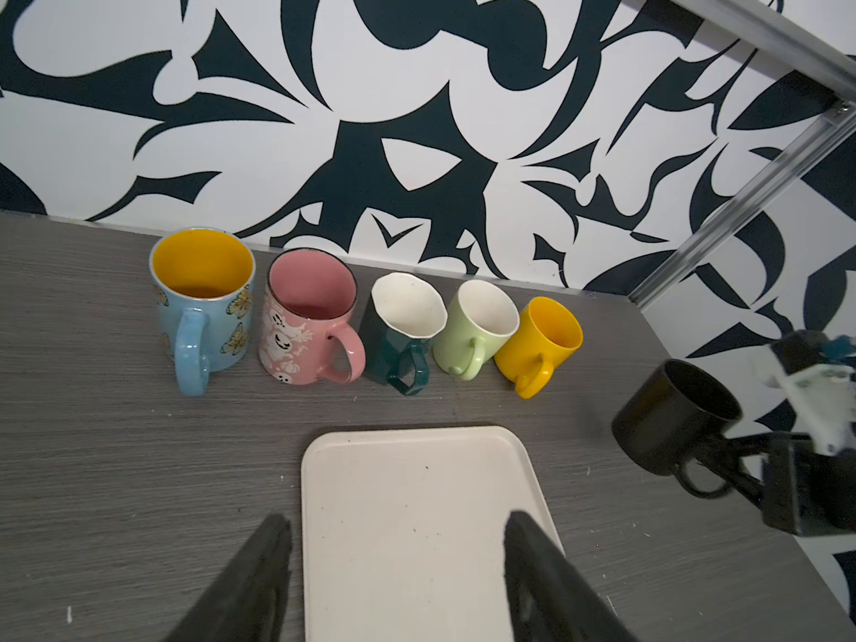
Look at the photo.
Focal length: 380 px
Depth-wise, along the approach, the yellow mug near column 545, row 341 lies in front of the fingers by 0.337 m.
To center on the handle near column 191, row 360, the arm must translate left.
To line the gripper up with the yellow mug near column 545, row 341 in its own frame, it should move 0.191 m to the right and 0.139 m down.
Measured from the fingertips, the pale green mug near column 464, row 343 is 0.362 m away.
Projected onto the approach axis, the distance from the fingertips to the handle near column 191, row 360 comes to 0.199 m.
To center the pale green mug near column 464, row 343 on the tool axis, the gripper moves 0.088 m to the right and 0.134 m down.
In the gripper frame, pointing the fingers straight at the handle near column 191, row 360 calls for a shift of 0.160 m to the left and 0.074 m down.
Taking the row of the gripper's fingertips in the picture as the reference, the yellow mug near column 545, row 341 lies above it.
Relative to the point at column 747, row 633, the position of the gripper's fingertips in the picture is higher.
